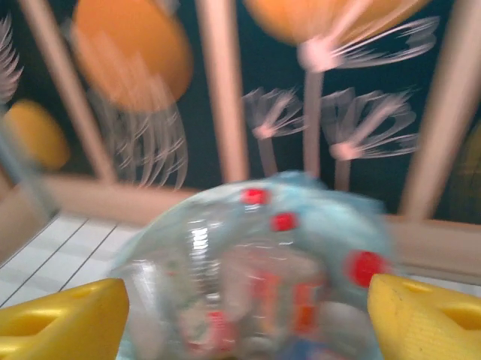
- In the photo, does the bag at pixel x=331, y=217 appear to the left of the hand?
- no
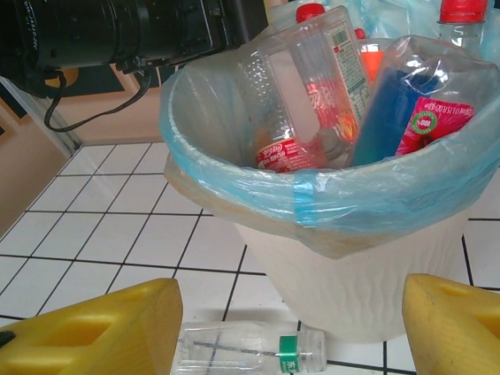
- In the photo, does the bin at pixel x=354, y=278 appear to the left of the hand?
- no
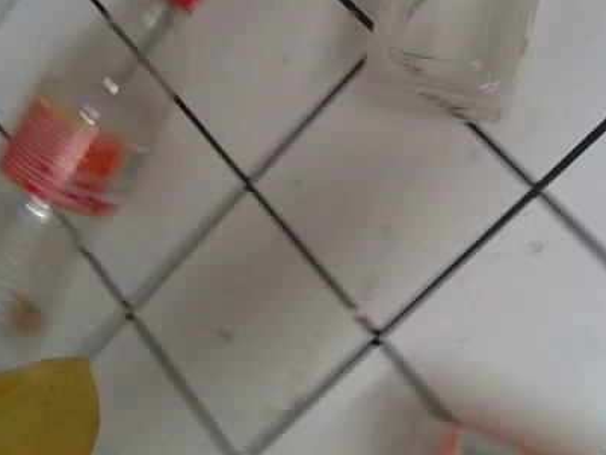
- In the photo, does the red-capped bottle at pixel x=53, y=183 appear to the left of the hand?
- yes
